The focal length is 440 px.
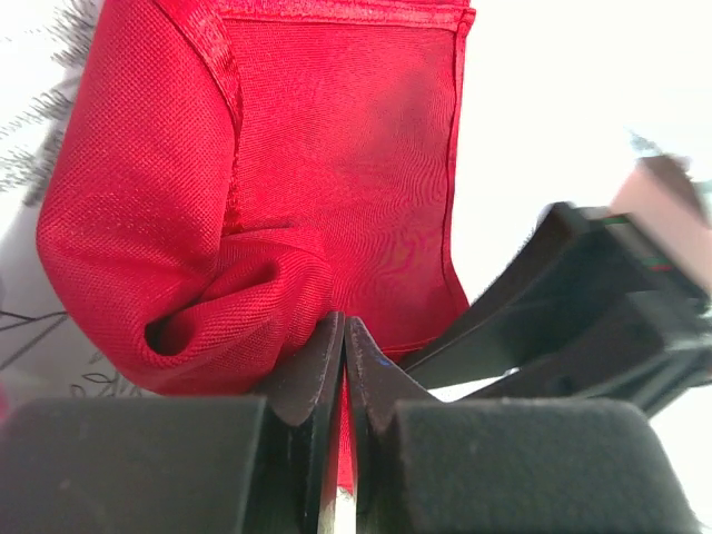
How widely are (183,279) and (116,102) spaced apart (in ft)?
0.120

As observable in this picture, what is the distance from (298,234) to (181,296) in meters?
0.052

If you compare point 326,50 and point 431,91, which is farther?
point 431,91

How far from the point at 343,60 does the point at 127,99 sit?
0.265 ft

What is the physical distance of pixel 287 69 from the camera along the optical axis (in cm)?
12.4

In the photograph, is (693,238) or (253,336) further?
(693,238)

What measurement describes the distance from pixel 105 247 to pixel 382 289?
0.129 metres

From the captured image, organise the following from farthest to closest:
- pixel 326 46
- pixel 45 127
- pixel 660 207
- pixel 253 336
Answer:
pixel 660 207 > pixel 326 46 > pixel 253 336 > pixel 45 127

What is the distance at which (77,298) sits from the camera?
7.9 cm

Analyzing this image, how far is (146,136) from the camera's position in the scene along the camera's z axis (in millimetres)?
80

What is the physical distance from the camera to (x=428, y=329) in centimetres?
23.3

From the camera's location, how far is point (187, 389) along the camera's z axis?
0.098 m

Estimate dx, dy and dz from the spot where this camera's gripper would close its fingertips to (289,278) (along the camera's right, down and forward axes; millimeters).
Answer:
(-13, -16, -39)

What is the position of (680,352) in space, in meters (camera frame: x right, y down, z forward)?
(0.105, 0.026, 0.136)

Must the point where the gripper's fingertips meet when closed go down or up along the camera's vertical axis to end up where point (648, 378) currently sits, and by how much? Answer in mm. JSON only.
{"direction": "down", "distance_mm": 19}

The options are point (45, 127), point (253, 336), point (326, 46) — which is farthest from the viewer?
point (326, 46)

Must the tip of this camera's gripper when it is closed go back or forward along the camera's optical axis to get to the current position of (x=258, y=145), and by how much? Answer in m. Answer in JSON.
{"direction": "back", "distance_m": 0.026}

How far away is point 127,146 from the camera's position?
3.09 inches

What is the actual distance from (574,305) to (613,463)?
0.174 metres

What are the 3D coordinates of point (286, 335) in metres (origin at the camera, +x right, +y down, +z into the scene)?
(-0.015, 0.016, 0.108)

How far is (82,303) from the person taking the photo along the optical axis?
0.259ft

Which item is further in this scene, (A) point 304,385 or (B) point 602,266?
(B) point 602,266

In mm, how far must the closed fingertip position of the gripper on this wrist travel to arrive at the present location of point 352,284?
29

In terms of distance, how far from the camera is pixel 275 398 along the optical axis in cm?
7.7

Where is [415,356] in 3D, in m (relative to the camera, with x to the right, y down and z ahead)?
(0.033, 0.041, 0.211)

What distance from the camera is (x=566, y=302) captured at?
0.189 metres

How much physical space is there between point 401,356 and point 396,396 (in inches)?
5.62
